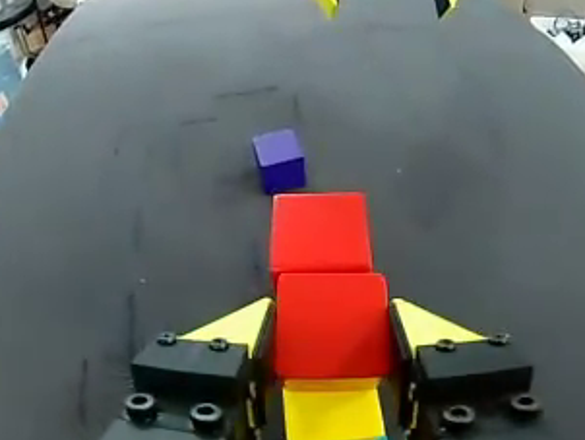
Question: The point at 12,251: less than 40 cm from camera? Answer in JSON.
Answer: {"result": true}

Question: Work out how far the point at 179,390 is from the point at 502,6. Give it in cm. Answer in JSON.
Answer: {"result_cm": 60.5}

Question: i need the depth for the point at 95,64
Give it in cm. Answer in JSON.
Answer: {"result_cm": 42.6}

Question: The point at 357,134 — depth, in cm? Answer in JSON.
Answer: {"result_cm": 32.4}

